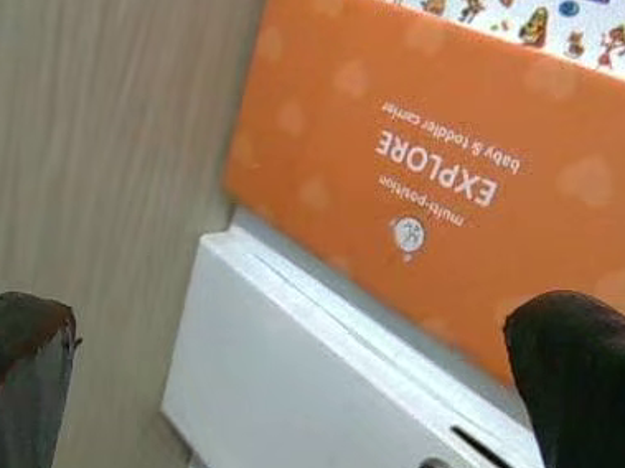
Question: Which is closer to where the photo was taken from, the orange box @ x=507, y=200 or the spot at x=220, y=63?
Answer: orange box @ x=507, y=200

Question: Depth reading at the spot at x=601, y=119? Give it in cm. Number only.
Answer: 25.0

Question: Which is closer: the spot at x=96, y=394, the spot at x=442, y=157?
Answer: spot at x=442, y=157

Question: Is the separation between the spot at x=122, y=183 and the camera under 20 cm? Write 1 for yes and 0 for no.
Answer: 0

